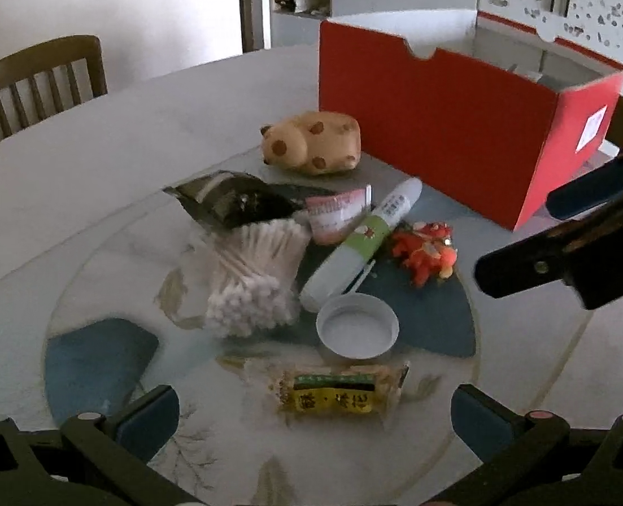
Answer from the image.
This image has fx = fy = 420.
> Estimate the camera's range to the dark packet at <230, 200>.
25 cm from the camera.
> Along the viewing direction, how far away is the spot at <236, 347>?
It's roughly 21 cm from the lens.
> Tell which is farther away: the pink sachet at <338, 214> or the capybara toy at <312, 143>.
The capybara toy is the more distant one.
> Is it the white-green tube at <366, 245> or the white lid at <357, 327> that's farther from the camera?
The white-green tube is the more distant one.
